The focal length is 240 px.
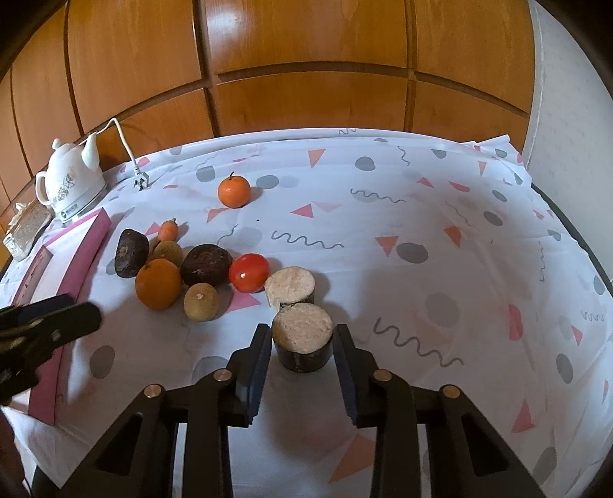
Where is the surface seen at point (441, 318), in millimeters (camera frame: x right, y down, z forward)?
(103, 38, 148)

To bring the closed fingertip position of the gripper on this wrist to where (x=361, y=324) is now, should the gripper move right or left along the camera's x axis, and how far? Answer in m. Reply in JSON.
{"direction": "right", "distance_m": 0.039}

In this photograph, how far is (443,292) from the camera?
0.538 ft

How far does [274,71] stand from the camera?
318 mm

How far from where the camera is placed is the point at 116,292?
0.582ft

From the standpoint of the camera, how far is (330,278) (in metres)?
0.183

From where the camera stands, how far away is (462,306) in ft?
0.498

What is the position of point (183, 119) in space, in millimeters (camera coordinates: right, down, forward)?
(-240, -300, 367)

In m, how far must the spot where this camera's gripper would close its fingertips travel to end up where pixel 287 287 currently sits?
0.033

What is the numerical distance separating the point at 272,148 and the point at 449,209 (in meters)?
0.303

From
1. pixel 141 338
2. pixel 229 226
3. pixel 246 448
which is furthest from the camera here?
pixel 229 226

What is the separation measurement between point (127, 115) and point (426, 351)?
64.2cm

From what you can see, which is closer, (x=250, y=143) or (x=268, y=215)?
(x=268, y=215)

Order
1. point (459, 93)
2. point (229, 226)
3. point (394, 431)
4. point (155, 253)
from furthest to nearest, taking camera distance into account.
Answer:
point (459, 93) → point (229, 226) → point (155, 253) → point (394, 431)

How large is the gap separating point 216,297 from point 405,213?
0.693ft

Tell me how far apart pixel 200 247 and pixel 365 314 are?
0.142 m

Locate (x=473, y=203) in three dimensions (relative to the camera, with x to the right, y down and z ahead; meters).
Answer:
(0.240, -0.088, 0.256)

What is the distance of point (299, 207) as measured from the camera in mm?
256

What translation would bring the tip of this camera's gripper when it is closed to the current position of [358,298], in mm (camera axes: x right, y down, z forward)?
(41, -13, 39)

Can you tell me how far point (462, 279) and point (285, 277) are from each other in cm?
15.1

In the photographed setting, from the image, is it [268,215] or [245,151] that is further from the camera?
[245,151]

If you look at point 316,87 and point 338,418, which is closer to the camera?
point 338,418

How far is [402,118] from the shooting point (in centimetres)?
37.6

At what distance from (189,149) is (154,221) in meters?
0.227

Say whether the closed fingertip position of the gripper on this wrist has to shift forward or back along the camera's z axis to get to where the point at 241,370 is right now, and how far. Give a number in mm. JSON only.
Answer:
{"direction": "back", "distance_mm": 48}

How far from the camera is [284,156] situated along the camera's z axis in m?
0.313

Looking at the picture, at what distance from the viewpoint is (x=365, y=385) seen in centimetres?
7.4
